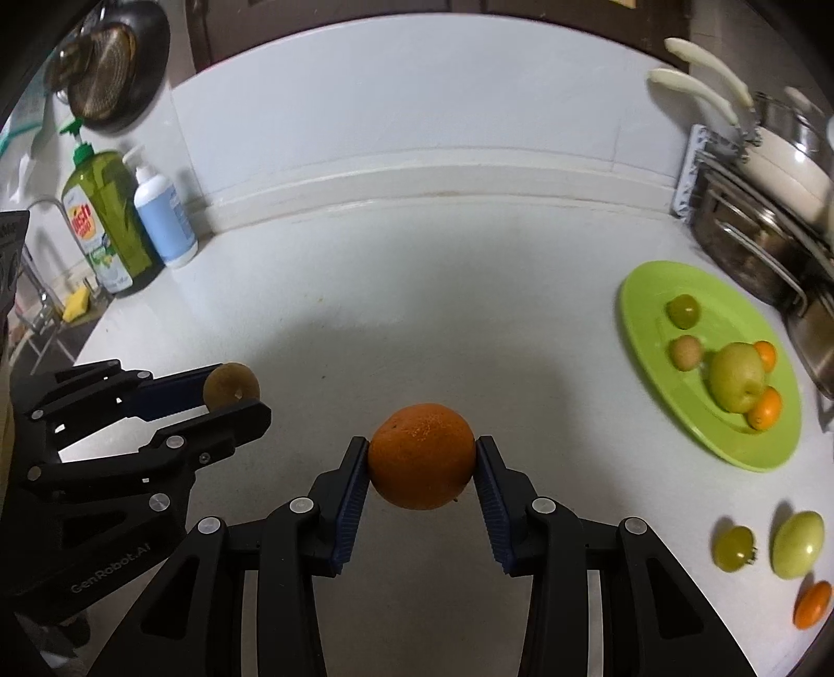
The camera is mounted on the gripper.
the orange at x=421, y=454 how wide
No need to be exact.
Approximately 0.04 m.
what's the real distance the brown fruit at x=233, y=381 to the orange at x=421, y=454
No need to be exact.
Looks like 0.09 m.
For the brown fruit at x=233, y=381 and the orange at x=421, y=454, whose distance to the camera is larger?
I'd go with the brown fruit.
